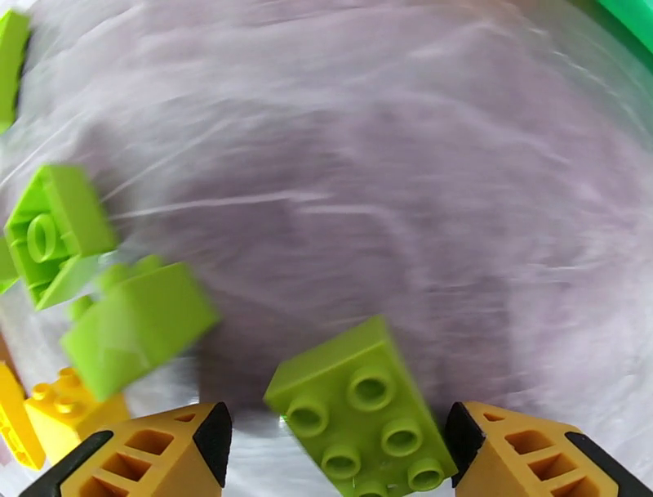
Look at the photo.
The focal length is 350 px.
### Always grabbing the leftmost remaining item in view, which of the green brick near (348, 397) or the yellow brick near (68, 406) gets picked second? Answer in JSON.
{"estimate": "the green brick"}

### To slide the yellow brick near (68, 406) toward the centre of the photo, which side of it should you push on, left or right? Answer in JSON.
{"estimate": "left"}

